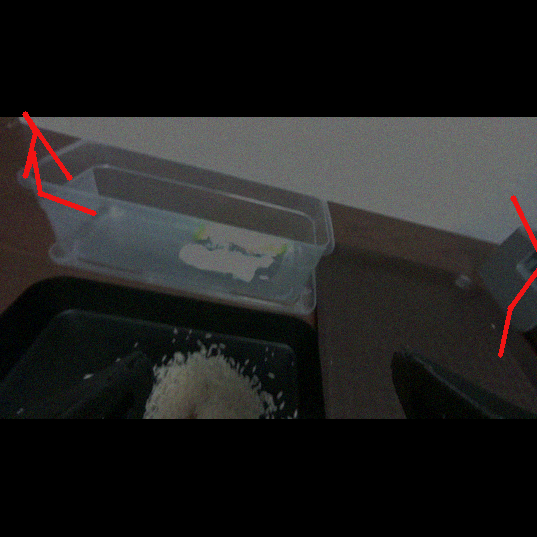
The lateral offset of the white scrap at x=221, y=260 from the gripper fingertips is 54 millimetres left.
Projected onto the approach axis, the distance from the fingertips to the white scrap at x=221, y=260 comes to 207 millimetres.
